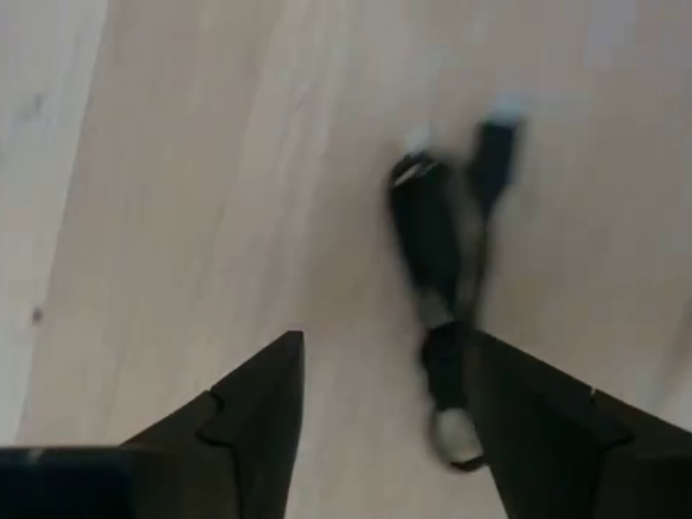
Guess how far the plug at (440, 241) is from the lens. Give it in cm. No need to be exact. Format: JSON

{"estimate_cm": 13}

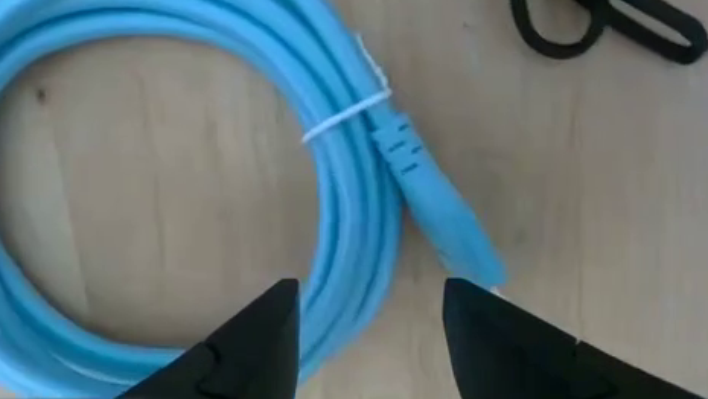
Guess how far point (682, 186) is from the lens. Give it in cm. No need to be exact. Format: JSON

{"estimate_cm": 13}

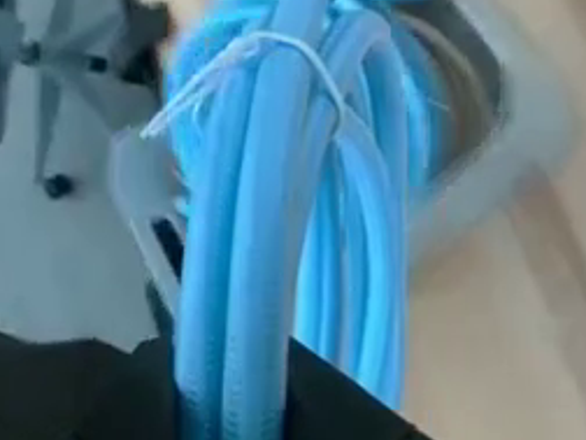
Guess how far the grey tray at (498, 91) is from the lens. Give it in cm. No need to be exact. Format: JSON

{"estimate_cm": 36}

